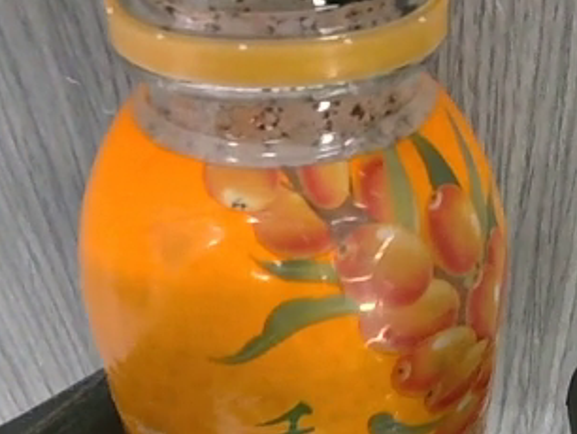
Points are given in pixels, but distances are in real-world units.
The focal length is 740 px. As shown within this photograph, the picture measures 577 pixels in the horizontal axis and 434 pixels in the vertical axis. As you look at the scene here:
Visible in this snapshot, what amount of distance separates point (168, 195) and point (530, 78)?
7.1cm

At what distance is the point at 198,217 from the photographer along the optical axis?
8.2 cm

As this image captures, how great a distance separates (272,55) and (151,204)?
22 millimetres

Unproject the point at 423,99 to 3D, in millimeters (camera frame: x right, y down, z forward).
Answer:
(15, -13, 85)

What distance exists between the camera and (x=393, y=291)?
3.23 inches

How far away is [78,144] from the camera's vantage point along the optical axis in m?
0.151

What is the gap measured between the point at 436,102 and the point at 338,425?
40 millimetres

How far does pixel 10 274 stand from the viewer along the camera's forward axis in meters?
0.175

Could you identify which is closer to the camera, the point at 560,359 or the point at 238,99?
the point at 238,99

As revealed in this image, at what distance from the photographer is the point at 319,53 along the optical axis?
75 mm

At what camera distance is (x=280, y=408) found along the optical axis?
0.086 m

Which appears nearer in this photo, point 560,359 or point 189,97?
point 189,97

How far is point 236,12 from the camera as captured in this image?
0.242 feet

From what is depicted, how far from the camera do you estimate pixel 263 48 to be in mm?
74

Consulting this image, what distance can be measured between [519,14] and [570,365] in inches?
3.20

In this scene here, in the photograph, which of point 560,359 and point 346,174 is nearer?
point 346,174

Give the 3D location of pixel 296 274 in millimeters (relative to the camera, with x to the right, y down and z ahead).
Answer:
(1, 6, 81)

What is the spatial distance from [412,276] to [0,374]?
0.148 metres

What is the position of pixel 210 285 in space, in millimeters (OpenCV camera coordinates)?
(-8, 8, 82)

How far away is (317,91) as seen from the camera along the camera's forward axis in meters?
0.077

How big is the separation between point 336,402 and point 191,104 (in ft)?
0.122
